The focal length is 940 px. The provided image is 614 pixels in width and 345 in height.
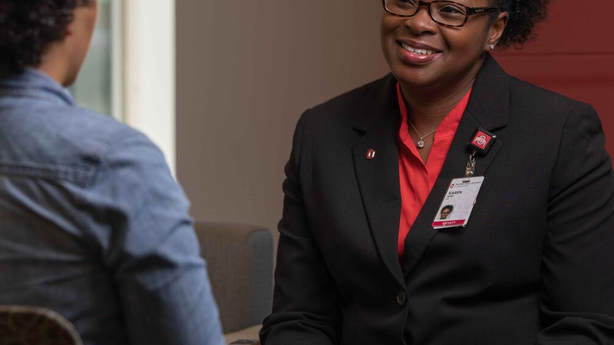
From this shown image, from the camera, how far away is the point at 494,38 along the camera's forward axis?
7.27 feet

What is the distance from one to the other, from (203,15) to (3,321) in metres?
3.30

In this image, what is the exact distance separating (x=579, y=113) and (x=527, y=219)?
27cm

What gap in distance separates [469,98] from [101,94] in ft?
9.15

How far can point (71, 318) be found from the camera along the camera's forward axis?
1.06m

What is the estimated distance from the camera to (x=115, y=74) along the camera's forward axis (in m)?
4.52

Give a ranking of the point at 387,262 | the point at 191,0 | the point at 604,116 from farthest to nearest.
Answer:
the point at 191,0 > the point at 604,116 > the point at 387,262

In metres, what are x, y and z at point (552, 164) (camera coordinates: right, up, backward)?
(0.52, 0.02, -1.99)

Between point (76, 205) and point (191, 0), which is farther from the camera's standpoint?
point (191, 0)

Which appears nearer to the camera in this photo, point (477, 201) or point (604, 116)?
point (477, 201)

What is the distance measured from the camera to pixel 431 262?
198 centimetres

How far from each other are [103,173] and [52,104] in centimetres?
14

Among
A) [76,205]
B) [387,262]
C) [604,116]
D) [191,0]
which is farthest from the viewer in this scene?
[191,0]

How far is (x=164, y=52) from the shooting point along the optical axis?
429 cm

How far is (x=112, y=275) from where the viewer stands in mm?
1065

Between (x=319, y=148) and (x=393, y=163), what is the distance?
0.63 ft

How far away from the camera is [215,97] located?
4.17m

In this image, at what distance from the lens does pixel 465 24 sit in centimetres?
206

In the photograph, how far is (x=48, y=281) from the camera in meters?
1.04

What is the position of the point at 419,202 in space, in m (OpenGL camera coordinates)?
(0.25, -0.07, -2.06)

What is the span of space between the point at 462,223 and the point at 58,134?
3.53 feet

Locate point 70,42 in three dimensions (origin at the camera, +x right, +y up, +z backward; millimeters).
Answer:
(-298, 164, -1171)

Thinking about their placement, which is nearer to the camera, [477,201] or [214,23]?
[477,201]
